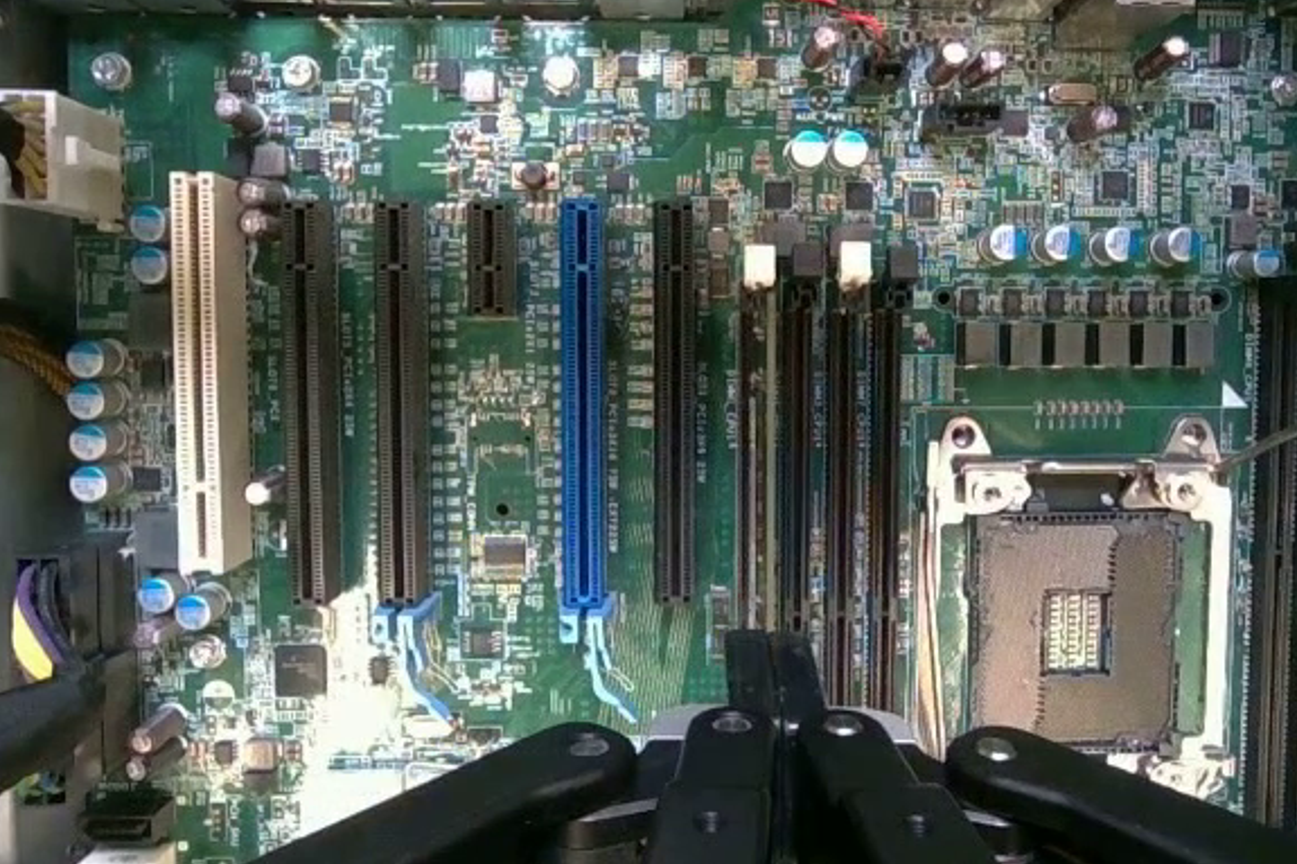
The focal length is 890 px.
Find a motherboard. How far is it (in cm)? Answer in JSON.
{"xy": [569, 353], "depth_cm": 19.9}
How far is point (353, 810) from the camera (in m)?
0.205
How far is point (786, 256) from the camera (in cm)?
20.1
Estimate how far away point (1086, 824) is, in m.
0.091
